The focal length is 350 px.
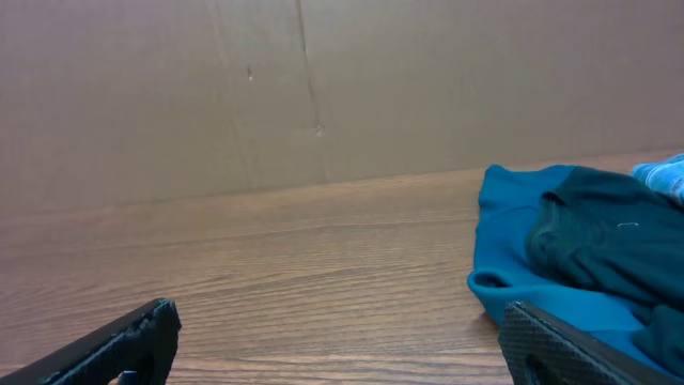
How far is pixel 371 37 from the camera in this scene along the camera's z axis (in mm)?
550

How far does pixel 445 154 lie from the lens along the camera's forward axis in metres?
0.614

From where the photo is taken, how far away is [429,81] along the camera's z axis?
0.568 meters

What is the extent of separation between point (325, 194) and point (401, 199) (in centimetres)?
13.6

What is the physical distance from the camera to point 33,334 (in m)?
0.387

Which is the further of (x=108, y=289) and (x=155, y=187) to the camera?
(x=155, y=187)

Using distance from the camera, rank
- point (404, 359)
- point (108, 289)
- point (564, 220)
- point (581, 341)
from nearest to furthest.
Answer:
point (581, 341)
point (404, 359)
point (564, 220)
point (108, 289)

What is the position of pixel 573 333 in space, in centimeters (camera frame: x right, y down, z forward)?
(4.8, 2.9, 7.1)

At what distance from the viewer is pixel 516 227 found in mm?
382

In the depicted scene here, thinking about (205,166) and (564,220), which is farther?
(205,166)

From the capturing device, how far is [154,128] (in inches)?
25.02

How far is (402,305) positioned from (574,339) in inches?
11.29

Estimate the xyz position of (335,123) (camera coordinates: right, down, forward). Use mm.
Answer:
(-7, -118, 608)

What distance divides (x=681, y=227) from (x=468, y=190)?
0.809 feet

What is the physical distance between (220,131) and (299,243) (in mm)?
285

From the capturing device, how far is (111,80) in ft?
1.982

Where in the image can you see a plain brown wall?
[320,87]

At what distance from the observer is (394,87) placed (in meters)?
0.576
